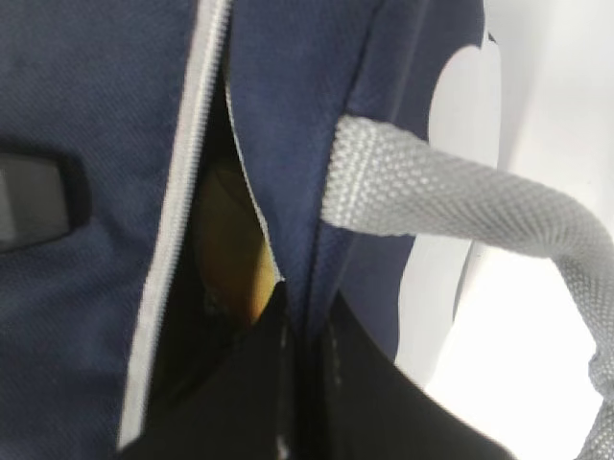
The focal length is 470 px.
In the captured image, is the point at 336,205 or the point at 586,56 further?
the point at 586,56

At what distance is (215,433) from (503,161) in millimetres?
312

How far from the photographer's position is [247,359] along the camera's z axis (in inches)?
3.20

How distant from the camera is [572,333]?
0.982 ft

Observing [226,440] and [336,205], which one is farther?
[336,205]

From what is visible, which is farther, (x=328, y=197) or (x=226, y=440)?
(x=328, y=197)

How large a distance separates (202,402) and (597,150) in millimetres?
318

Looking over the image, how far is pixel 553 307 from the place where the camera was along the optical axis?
1.001 feet

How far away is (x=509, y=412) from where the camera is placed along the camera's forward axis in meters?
0.308

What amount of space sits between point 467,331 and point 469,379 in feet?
0.106

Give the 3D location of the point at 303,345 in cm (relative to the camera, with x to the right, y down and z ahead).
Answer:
(-0.1, 2.6, 9.2)

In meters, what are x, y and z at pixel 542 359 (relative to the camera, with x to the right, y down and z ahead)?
(0.150, 0.095, 0.304)

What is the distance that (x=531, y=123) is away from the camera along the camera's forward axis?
324 mm

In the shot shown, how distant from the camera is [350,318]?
0.313ft

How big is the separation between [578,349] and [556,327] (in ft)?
0.057

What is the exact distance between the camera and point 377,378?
7.5 cm

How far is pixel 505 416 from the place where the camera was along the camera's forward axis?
309 millimetres

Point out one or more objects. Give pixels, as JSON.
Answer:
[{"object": "bread", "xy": [236, 259]}]
